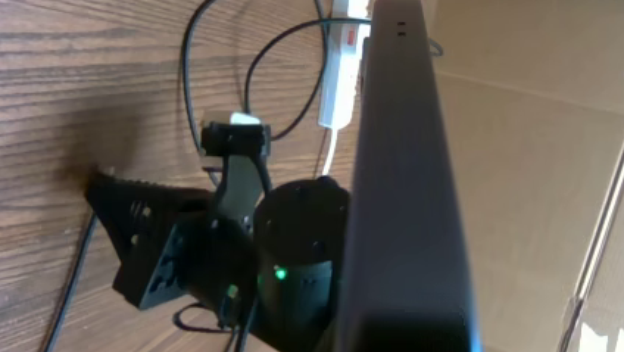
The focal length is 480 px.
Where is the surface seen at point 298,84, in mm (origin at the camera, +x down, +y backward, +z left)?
(-111, -587, 15)

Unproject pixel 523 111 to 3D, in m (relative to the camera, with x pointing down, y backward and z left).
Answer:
(-0.130, -0.914, -0.424)

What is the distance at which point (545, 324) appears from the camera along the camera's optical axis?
37.18 inches

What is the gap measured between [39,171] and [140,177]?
8.6 cm

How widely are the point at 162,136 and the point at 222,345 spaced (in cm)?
30.3

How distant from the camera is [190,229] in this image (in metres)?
0.308

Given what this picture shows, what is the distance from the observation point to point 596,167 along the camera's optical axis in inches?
33.85

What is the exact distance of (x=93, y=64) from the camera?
34.7 centimetres

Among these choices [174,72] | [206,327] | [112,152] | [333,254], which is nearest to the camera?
[333,254]

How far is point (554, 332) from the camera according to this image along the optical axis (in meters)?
0.938

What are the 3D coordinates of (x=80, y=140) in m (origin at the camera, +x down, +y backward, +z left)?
(-0.025, -0.355, 0.160)

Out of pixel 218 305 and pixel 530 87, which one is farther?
pixel 530 87

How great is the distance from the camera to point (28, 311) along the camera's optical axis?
14.12 inches

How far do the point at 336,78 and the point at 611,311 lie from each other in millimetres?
731

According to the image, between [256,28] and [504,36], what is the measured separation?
0.626 meters

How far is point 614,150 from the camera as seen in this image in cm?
84.1

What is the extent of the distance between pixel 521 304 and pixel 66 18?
949 millimetres

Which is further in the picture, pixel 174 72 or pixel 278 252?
pixel 174 72

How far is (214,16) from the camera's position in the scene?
17.01 inches

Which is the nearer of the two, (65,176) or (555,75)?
(65,176)

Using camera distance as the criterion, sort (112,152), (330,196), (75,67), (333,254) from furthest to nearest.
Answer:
(112,152) → (75,67) → (330,196) → (333,254)

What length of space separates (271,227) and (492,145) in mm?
814

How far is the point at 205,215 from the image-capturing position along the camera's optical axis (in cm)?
31.4
